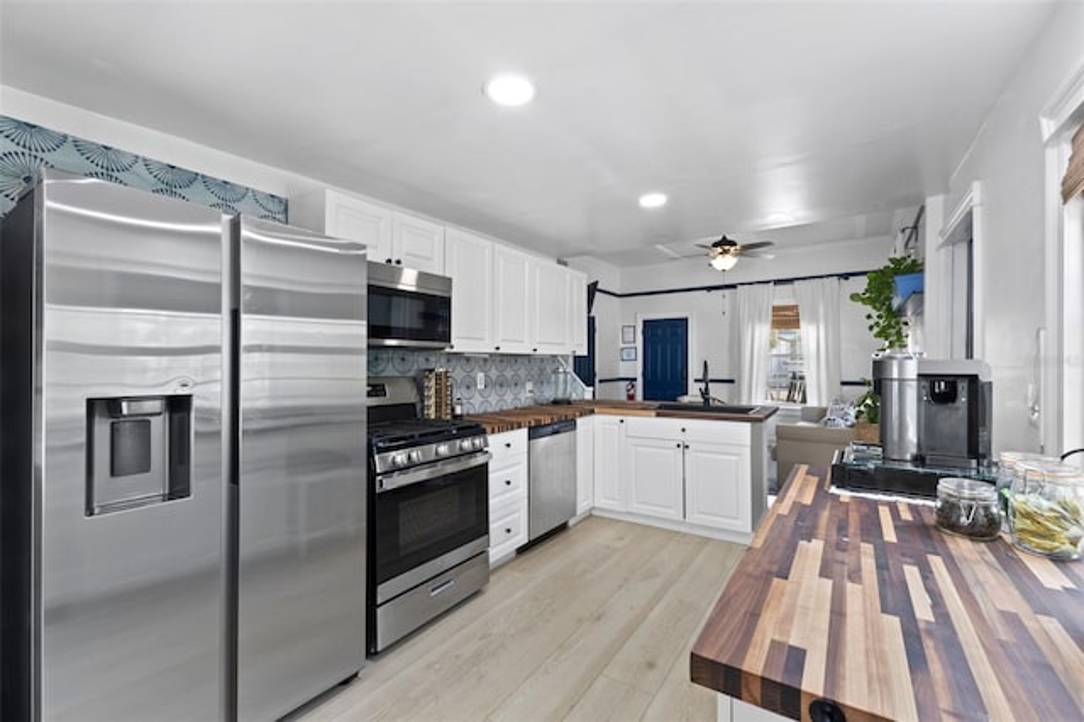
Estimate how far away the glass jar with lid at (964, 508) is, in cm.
120.5
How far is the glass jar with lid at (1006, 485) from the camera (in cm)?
124.3
